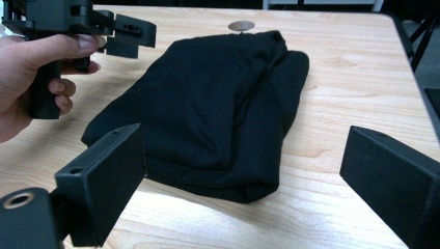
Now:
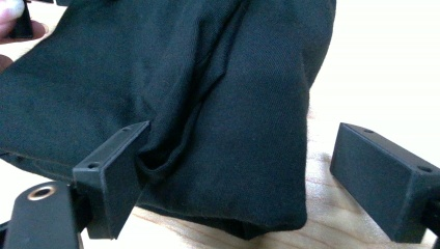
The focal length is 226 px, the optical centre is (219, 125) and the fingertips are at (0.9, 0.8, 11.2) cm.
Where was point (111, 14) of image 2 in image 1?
[175, 80]
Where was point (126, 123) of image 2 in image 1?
[192, 142]
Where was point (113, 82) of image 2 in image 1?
[176, 118]
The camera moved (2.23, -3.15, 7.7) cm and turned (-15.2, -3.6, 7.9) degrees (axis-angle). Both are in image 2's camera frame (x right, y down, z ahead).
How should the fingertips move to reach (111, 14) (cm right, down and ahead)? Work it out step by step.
Match in image 1: (175, 80)
Lens distortion: small
Corrected for the turn = (175, 80) rotated by (15.2, 3.6, -7.9) degrees = (176, 20)
Parallax in x = 176 - 111 = 65 px
Pixels from centre = 176 - 219 = -43 px
Depth = (focal length * move right - pixels from centre * move ahead) / parallax = (226 * 2.23 - (-43) * 7.7) / 65 = (503.98 - (-331.1)) / 65 = 835.08 / 65 = 12.8 cm
Right of the camera = (x - centre x) * depth / focal length = (111 - 219) * 12.8 / 226 = -6.1 cm
Down from the camera = (y - centre y) * depth / focal length = (14 - 125) * 12.8 / 226 = -6.3 cm
Offset = (right, down, depth) - fingertips = (-6.1, -6.3, 12.8) - (0.9, 0.8, 11.2) = (-7.0, -7.1, 1.6) cm
Between the fingers? no
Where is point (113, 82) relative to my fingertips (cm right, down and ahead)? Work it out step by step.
Match in image 1: (176, 118)
Lens distortion: small
Corrected for the turn = (176, 118) rotated by (15.2, 3.6, -7.9) degrees = (184, 62)
Parallax in x = 184 - 113 = 71 px
Pixels from centre = 184 - 219 = -35 px
Depth = (focal length * move right - pixels from centre * move ahead) / parallax = (226 * 2.23 - (-35) * 7.7) / 71 = (503.98 - (-269.5)) / 71 = 773.48 / 71 = 10.9 cm
Right of the camera = (x - centre x) * depth / focal length = (113 - 219) * 10.9 / 226 = -5.1 cm
Down from the camera = (y - centre y) * depth / focal length = (82 - 125) * 10.9 / 226 = -2.1 cm
Offset = (right, down, depth) - fingertips = (-5.1, -2.1, 10.9) - (0.9, 0.8, 11.2) = (-6.0, -2.9, -0.3) cm
Between the fingers? no
